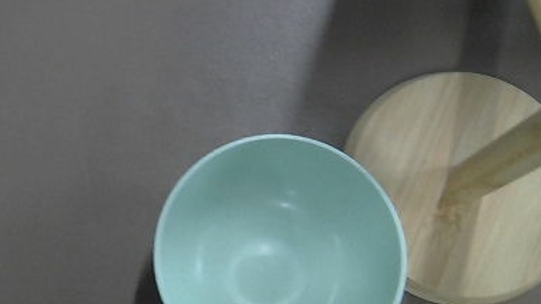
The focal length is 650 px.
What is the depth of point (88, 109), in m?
0.42
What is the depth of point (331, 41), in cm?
43.6
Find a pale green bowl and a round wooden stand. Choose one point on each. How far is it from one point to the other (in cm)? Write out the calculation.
Pale green bowl: pixel (280, 249), depth: about 39.9 cm
Round wooden stand: pixel (483, 249), depth: about 40.0 cm
Gap in the image plane: about 12.5 cm
Depth gap = 40.0 - 39.9 = 0.1 cm
Straight-line distance = sqrt(gap in the image plane^2 + depth gap^2) = sqrt(12.5^2 + 0.1^2) = 12.5 cm
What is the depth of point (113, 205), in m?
0.41
